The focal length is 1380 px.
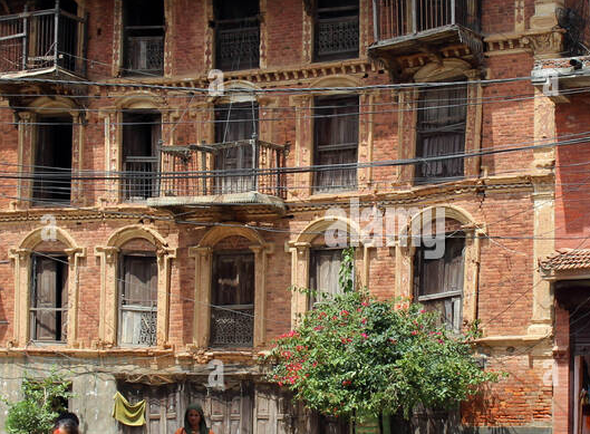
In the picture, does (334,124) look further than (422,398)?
Yes

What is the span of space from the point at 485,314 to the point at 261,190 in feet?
19.3

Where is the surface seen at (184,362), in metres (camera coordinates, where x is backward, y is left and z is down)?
(-30.69, 2.43, 3.21)

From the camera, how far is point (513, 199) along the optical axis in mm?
26530

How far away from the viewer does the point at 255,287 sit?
99.0 ft

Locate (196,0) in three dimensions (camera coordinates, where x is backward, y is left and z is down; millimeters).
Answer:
(-31338, 2171, -4814)

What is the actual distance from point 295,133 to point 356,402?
7.45 m

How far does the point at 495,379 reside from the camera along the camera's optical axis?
2582 centimetres

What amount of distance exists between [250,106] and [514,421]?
30.8ft

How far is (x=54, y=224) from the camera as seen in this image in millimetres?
32518

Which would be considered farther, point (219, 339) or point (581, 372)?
point (219, 339)

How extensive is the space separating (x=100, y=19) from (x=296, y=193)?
6.49m

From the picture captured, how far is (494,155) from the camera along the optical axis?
88.7ft

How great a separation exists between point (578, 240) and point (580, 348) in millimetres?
2013

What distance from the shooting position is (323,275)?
29512mm

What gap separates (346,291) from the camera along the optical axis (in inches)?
1068

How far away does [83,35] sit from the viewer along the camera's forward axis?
3230cm

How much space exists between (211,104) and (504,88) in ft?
23.3

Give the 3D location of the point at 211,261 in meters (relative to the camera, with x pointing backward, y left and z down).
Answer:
(-31.05, 1.86, 1.00)

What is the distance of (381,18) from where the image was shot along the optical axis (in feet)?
93.1

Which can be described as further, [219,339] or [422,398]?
[219,339]
